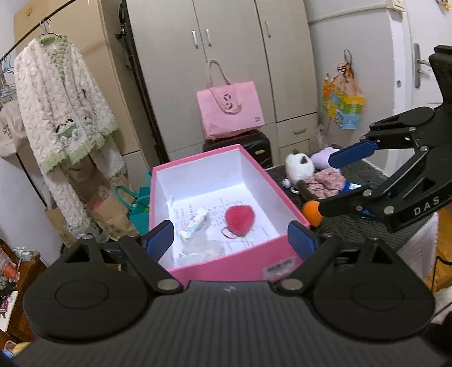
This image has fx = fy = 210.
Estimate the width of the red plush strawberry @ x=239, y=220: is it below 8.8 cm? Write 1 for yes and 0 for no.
1
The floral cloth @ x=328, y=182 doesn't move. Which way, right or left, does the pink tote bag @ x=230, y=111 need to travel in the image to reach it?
right
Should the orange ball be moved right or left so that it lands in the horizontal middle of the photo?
left
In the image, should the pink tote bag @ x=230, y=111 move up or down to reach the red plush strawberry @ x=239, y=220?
down
